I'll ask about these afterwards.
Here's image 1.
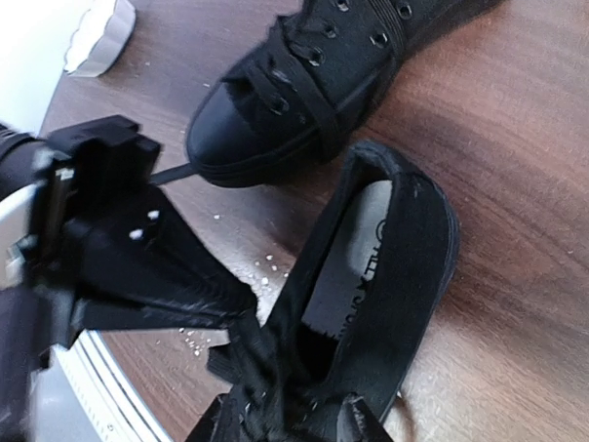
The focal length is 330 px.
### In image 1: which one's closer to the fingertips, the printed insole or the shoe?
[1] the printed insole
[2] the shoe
2

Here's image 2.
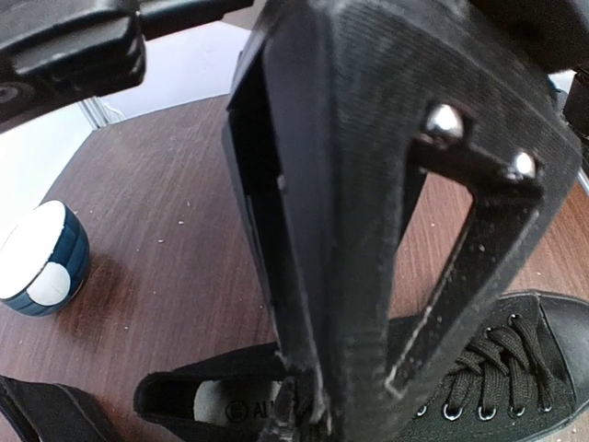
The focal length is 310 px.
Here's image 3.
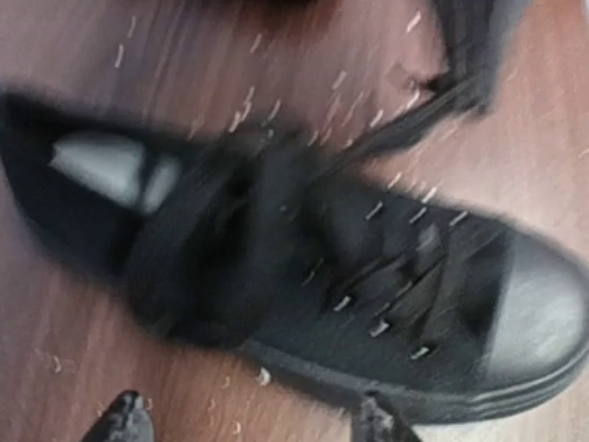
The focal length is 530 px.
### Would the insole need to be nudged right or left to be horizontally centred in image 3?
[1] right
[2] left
1

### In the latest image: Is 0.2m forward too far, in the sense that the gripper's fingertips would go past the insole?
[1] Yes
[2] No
1

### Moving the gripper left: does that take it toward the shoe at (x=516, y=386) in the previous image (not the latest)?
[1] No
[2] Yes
1

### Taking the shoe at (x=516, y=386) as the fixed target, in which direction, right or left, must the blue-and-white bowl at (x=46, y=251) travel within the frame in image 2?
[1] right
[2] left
1

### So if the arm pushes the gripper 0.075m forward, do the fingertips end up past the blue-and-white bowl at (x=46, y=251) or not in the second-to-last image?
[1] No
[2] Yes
1

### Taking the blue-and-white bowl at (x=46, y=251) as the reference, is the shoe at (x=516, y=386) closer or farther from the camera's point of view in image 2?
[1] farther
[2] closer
2

